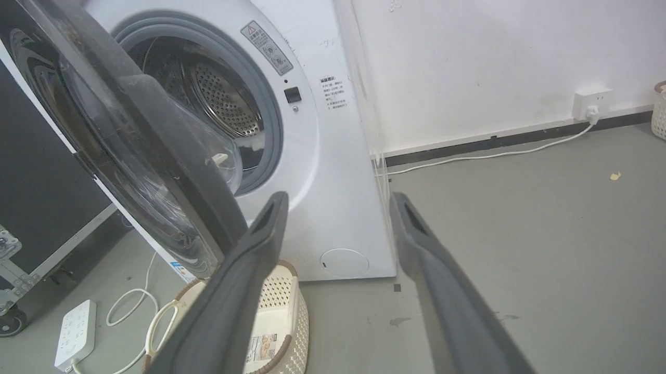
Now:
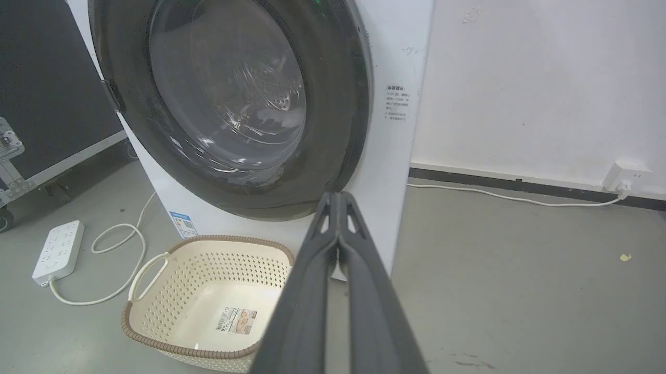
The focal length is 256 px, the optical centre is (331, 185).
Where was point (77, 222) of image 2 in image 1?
[88, 301]
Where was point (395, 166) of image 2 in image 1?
[353, 154]
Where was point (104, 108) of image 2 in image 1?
[87, 187]
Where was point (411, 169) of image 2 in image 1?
[390, 157]
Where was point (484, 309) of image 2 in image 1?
[494, 266]
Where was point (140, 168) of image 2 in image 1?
[137, 234]
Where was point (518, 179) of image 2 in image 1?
[493, 137]
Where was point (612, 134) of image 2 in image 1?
[563, 68]
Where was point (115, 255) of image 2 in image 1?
[131, 322]
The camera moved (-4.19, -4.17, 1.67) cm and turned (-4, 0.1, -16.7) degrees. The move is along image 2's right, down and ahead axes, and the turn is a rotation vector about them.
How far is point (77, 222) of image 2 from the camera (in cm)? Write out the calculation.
In image 1: (88, 301)
Lens distortion: too large to triangulate
Estimated depth ≈ 84.0 cm
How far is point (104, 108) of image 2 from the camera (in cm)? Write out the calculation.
In image 1: (87, 187)
Lens distortion: too large to triangulate
Estimated depth ≈ 102.1 cm
